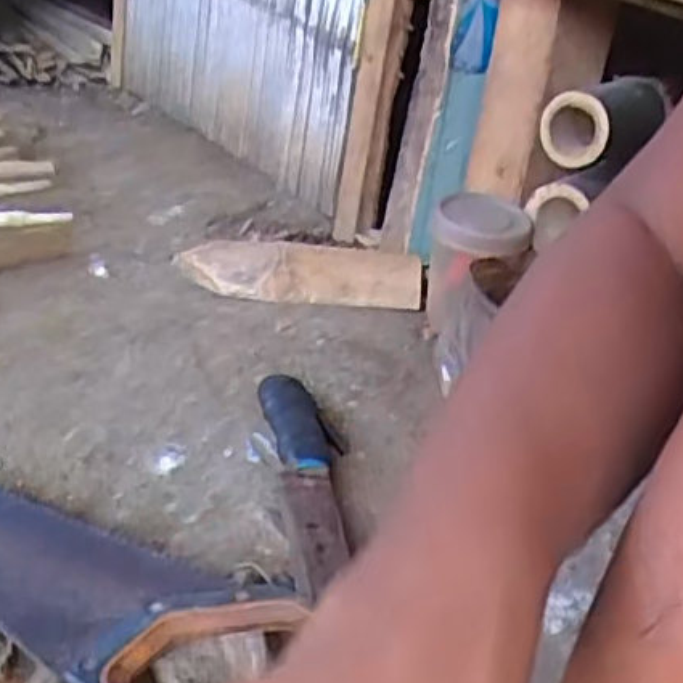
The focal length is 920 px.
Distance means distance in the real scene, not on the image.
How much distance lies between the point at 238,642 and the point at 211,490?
0.182 meters

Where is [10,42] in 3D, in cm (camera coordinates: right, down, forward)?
(-67.3, -60.7, 184.3)

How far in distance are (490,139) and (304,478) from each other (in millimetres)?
512

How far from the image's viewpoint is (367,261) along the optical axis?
3.548 feet

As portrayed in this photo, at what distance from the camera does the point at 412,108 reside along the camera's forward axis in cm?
111.5

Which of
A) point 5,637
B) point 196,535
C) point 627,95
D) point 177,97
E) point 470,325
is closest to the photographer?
point 5,637

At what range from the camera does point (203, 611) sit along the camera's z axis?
59.8 cm

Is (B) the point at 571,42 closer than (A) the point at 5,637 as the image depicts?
No

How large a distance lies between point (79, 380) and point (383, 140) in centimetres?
54.7

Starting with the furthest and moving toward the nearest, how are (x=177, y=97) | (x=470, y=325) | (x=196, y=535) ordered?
(x=177, y=97), (x=470, y=325), (x=196, y=535)

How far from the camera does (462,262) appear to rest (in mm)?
1002

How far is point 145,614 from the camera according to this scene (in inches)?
23.49

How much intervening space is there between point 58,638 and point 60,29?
167.6 centimetres

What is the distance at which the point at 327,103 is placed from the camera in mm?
1263

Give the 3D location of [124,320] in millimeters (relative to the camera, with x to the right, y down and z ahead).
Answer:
(-236, -23, 1003)

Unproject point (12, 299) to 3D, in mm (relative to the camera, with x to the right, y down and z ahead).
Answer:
(-365, -47, 1020)

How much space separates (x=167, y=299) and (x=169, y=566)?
0.464 meters

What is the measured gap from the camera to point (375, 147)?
1.219 m

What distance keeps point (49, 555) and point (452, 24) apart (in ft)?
2.415

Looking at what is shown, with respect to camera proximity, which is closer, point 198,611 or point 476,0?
point 198,611

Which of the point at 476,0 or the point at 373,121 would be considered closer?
the point at 476,0

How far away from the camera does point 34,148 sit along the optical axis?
145.6 centimetres

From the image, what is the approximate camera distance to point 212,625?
599mm
